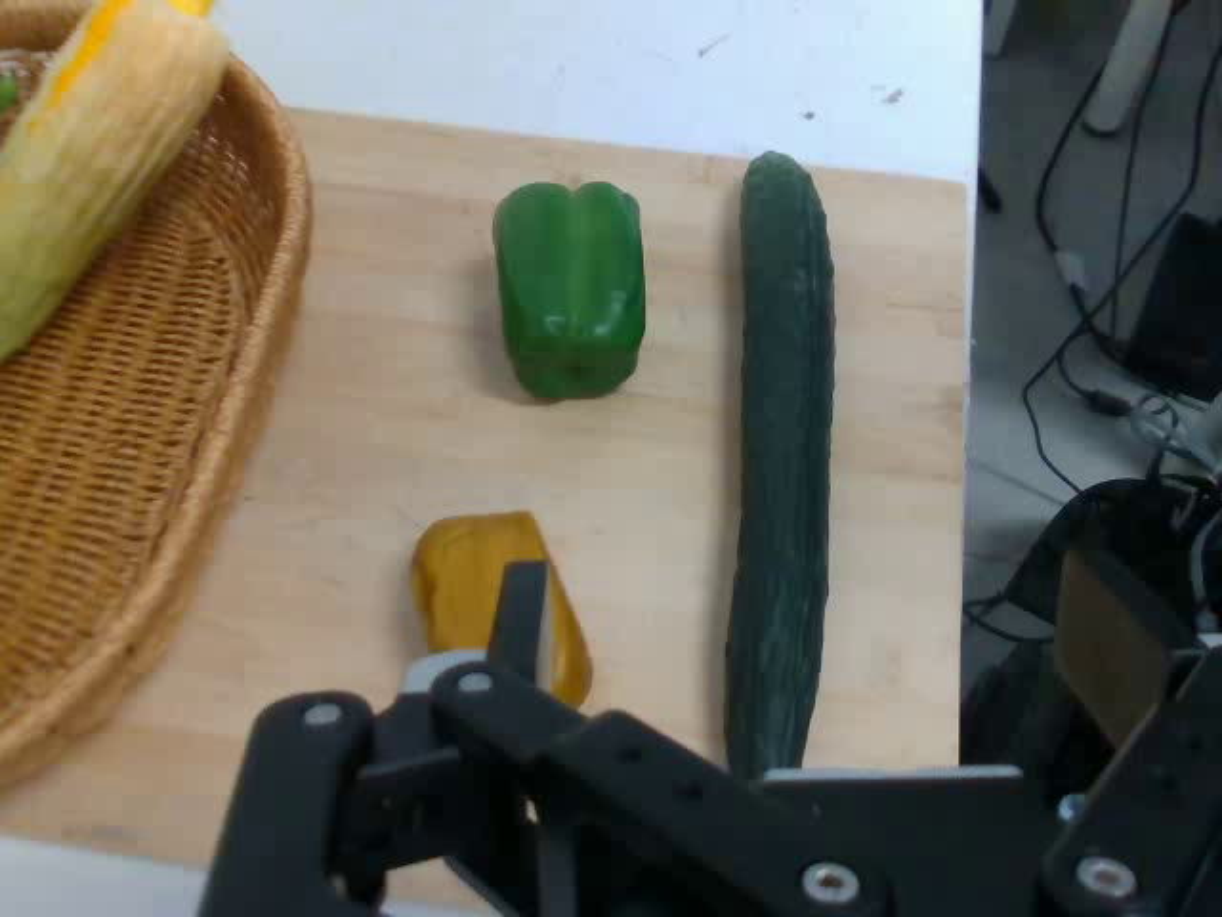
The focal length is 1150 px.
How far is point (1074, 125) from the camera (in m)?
1.382
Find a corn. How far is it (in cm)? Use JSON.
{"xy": [117, 106], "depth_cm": 45.6}
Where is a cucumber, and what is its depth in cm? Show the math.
Position in the image: (774, 644)
Edges: (744, 464), (828, 467)
Span in pixels = √((828 − 744)² + (467 − 464)²) = 84 px
Actual span ≈ 3.2 cm
Depth = focal length × actual span / span in pixels = 1150 × 3.2 / 84 = 43.8 cm
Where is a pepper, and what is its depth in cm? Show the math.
Position in the image: (569, 256)
Edges: (564, 187), (577, 395)
Span in pixels = √((577 − 564)² + (395 − 187)²) = 208 px
Actual span ≈ 8.6 cm
Depth = focal length × actual span / span in pixels = 1150 × 8.6 / 208 = 47.5 cm
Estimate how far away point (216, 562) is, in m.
0.456
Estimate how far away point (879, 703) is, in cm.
43.0
